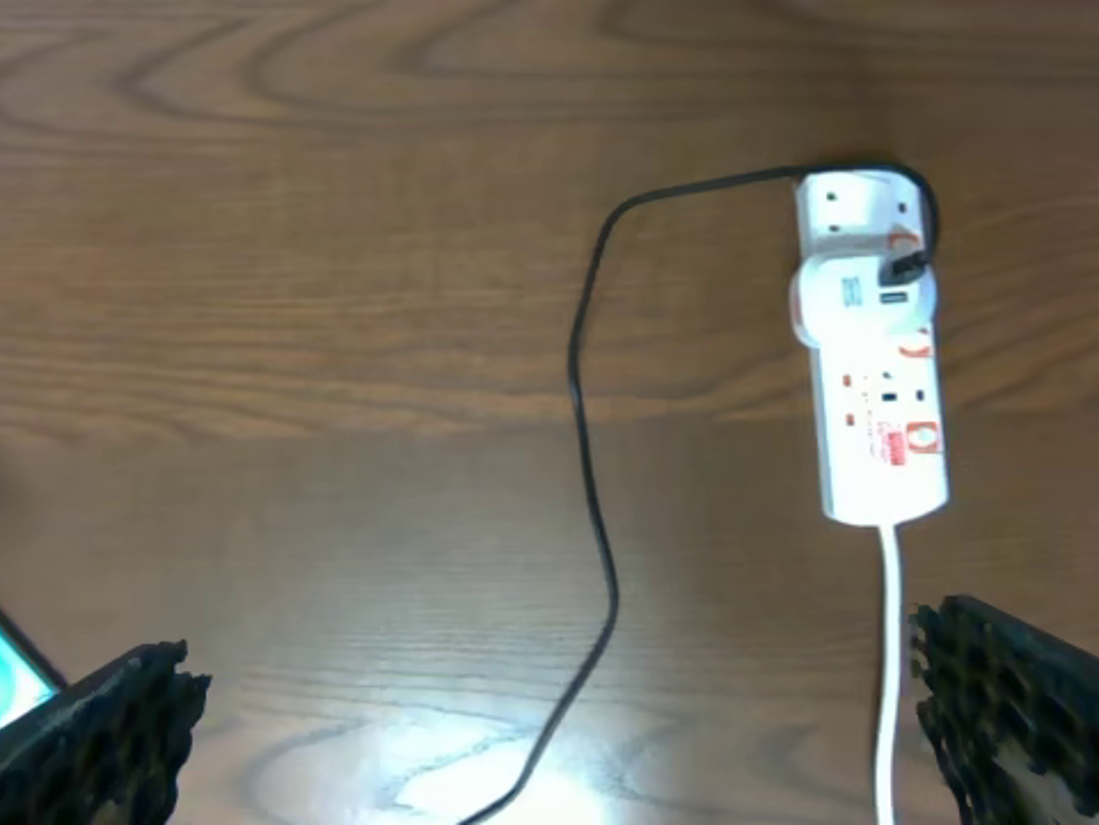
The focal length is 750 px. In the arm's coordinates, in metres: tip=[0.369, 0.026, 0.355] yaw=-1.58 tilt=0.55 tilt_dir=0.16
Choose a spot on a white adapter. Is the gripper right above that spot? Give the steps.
White adapter: pixel (866, 276)
Where the gripper would land: (588, 532)
Gap right in the image ≈ 0.149 m
Gap up in the image ≈ 0.138 m
Image right, in the arm's axes = (cos(yaw), sin(yaw)) = (cos(-1.58), sin(-1.58)) = (-0.009, -1.000)
Image up, in the arm's axes = (-sin(yaw), cos(yaw)) = (1.000, -0.009)
Move = gap right * image right + gap up * image up = 0.149 * (-0.009, -1.000) + 0.138 * (1.000, -0.009) = (0.137, -0.150) m
Target = tip + move = (0.369, 0.026) + (0.137, -0.150) = (0.506, -0.124) m
Distance to move = sqrt(0.137^2 + (-0.150)^2) = 0.203 m
Lined up (within 0.02 m)? 0.203 >= 0.02, so no
